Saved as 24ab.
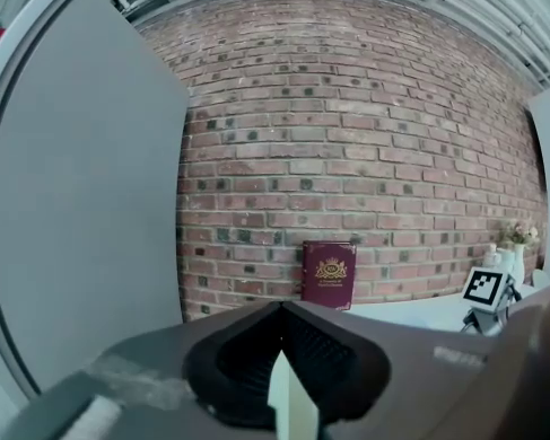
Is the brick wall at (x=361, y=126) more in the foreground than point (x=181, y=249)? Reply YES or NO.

YES

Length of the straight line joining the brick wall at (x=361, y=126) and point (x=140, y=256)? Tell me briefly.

Just about 78.2 cm.

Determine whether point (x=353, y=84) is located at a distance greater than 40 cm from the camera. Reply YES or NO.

YES

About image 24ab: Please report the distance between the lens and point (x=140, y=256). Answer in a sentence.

The camera is 36.6 cm from point (x=140, y=256).

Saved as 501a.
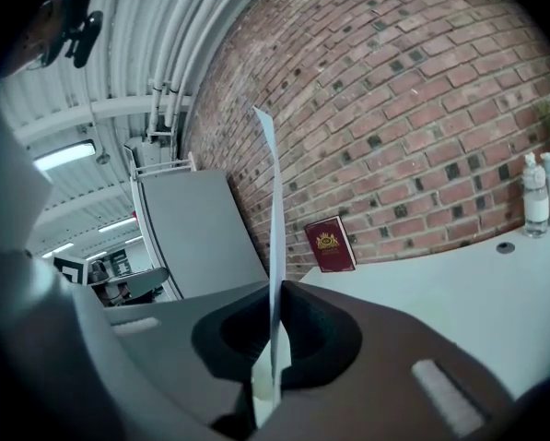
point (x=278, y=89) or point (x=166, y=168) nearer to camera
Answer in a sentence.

Point (x=278, y=89) is in front.

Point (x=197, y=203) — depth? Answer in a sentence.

It's roughly 71.9 cm from the lens.

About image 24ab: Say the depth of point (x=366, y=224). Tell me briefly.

Somewhere near 51.6 cm.

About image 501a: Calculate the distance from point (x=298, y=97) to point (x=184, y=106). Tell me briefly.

Best guess: 170.1 cm.

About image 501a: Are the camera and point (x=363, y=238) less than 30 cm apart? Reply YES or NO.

NO

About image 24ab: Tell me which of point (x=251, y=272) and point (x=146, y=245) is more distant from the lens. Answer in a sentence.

Point (x=251, y=272) lies farther out.

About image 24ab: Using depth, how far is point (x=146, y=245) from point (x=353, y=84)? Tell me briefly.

Just about 86.2 cm.

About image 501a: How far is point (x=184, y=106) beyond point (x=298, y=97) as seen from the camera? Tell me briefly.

by 79.9 cm

